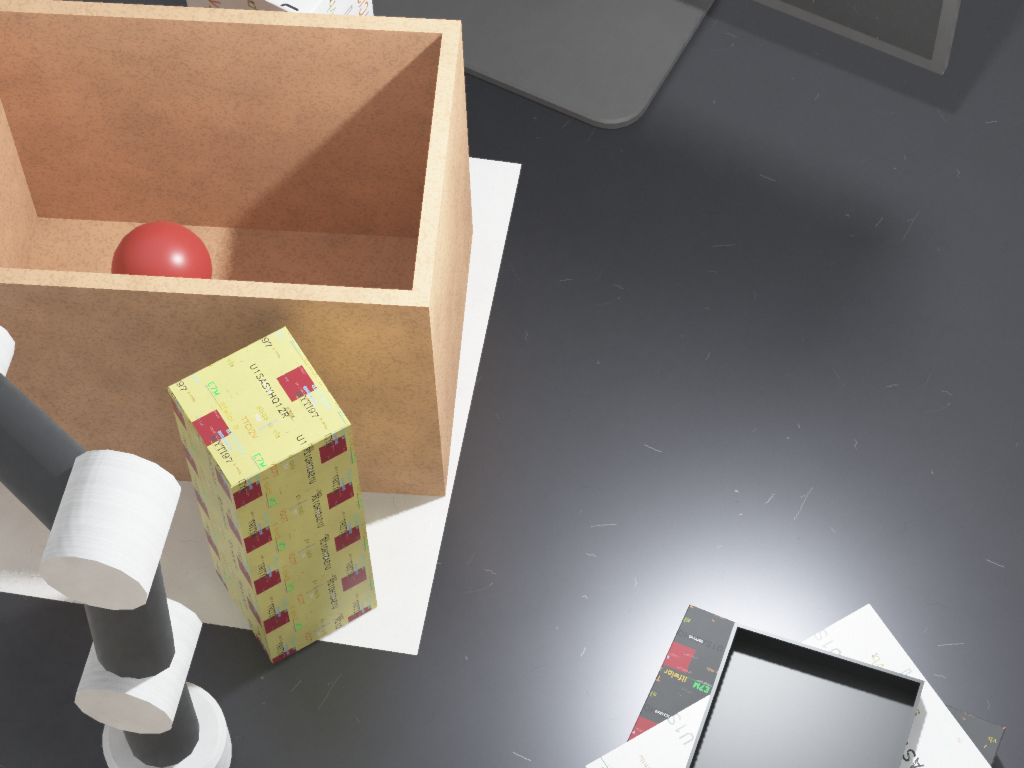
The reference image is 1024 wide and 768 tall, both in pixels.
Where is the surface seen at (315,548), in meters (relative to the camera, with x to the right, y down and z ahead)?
(-0.111, 0.093, 1.451)

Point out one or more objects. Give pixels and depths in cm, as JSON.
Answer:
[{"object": "box", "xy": [277, 492], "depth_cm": 137.6}]

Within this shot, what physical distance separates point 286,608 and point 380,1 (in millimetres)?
496

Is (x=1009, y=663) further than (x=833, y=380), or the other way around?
(x=833, y=380)

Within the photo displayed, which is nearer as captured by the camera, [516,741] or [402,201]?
[516,741]

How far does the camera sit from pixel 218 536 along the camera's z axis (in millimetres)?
1481

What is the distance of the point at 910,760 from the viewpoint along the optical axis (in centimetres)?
143.9

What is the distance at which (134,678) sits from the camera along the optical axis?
1.36 metres

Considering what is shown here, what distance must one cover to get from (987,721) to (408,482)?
37.9 centimetres

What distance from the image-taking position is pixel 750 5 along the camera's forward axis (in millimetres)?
1788

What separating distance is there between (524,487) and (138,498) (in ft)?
1.33

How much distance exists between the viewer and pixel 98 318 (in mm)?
1442

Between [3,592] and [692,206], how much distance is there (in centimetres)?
51.4

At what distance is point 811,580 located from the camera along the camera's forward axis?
1.56m

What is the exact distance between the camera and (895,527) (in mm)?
1576

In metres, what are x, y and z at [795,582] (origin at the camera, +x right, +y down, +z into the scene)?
(0.173, 0.121, 1.559)

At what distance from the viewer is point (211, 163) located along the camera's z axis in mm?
1634
